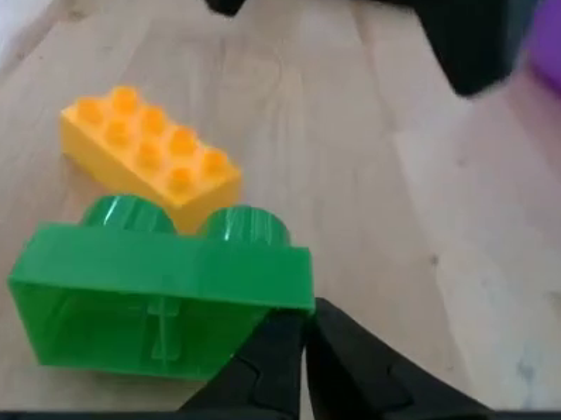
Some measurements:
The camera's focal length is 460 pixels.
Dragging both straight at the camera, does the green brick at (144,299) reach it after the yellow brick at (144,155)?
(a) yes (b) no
(b)
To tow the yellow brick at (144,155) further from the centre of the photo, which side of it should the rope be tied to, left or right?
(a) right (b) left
(b)
